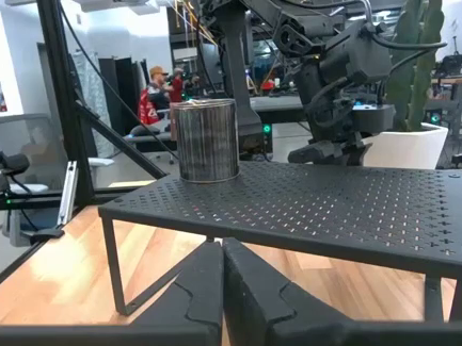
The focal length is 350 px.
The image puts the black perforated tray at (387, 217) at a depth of 0.27 meters.
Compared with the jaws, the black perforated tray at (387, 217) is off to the right.
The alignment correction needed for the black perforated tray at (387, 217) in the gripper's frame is 0.14 meters right and 0.06 meters down.
